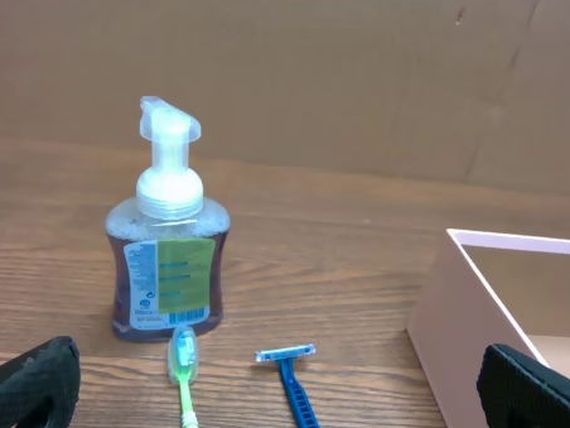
Q1. Which is the closer of the two, the point at (x=500, y=174) or the blue razor at (x=291, y=388)?
[a] the blue razor at (x=291, y=388)
[b] the point at (x=500, y=174)
A1. [a] the blue razor at (x=291, y=388)

Q2. Which is further into the scene, the point at (x=291, y=25) or the soap bottle at (x=164, y=258)?
[a] the soap bottle at (x=164, y=258)
[b] the point at (x=291, y=25)
A2. [b] the point at (x=291, y=25)

Q3. Who is nearer to the camera, the point at (x=389, y=197) or the point at (x=477, y=351)?
[a] the point at (x=389, y=197)
[b] the point at (x=477, y=351)
A3. [b] the point at (x=477, y=351)

Q4. camera to the point at (x=34, y=418) distance pls
[a] 12.0 cm
[b] 8.2 cm
A4. [b] 8.2 cm

Q5. Of the point at (x=563, y=20) and the point at (x=471, y=365), which is a longer way from the camera?
[a] the point at (x=471, y=365)
[b] the point at (x=563, y=20)
A5. [b] the point at (x=563, y=20)

Q6. Kindly provide the distance between the blue razor at (x=291, y=388) and the soap bottle at (x=164, y=258).
[a] 12.3 cm
[b] 23.3 cm
A6. [a] 12.3 cm

